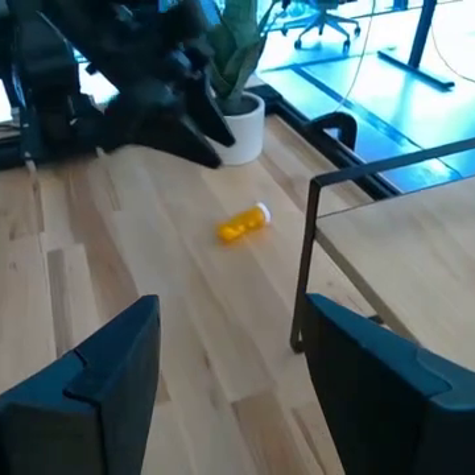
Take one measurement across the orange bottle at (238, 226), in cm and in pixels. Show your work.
Real size ≈ 6.8 cm
Edge pixels: (219, 238), (268, 209)
Size in the image = √((268 - 219)² + (238 - 209)²) = 57 px
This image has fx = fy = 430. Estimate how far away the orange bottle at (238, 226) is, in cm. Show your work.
Depth = focal length · real size / size in the image = 430 · 6.8 / 57 = 51.3 cm
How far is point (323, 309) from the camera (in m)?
0.094
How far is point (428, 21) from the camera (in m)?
2.903
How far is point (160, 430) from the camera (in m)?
0.337
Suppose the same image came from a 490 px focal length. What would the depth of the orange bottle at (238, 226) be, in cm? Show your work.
Depth = focal length · real size / size in the image = 490 · 6.8 / 57 = 58.5 cm
